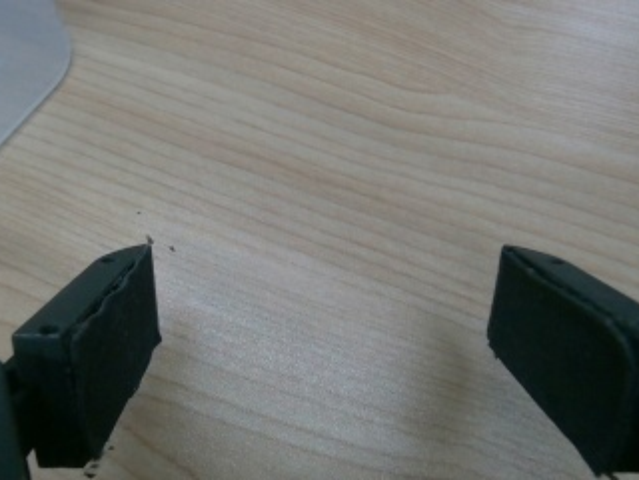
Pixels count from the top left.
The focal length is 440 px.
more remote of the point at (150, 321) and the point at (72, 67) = the point at (72, 67)
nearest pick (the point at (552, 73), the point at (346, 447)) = the point at (346, 447)
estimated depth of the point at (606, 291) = 0.073 m
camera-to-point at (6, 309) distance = 0.106 m
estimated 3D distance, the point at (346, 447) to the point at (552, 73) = 0.153 m
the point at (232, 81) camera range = 0.151 m
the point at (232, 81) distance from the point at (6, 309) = 0.100 m
